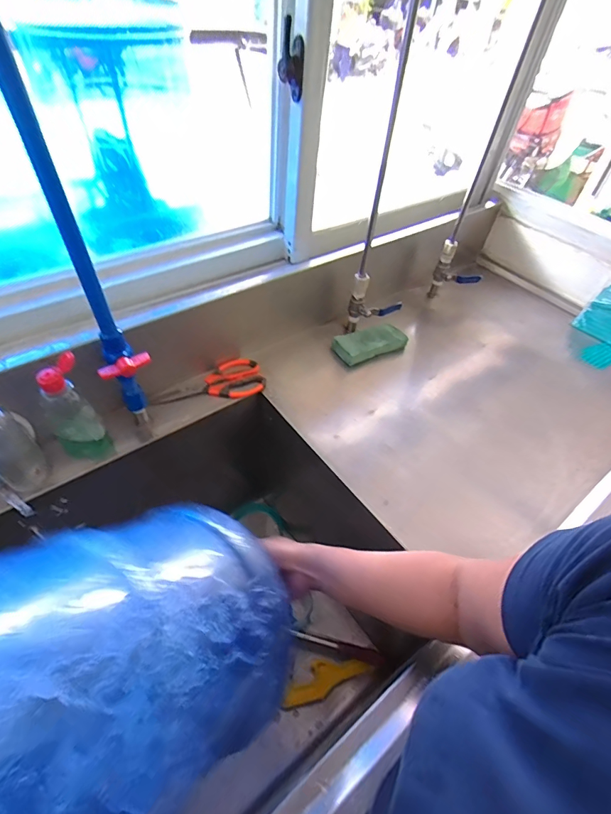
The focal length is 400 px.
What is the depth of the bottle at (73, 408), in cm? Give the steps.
Edge pixels: (57, 358), (103, 459)
True size ~ 15.6 cm
Size in pixels = sqrt((103 - 57)**2 + (459 - 358)**2) = 111 px
Depth = focal length * true size / size in pixels = 400 * 15.6 / 111 = 56.2 cm
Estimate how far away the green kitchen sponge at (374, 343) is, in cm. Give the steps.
Edge pixels: (335, 355), (403, 332)
True size ~ 14.7 cm
Size in pixels = sqrt((403 - 335)**2 + (355 - 332)**2) = 72 px
Depth = focal length * true size / size in pixels = 400 * 14.7 / 72 = 81.7 cm
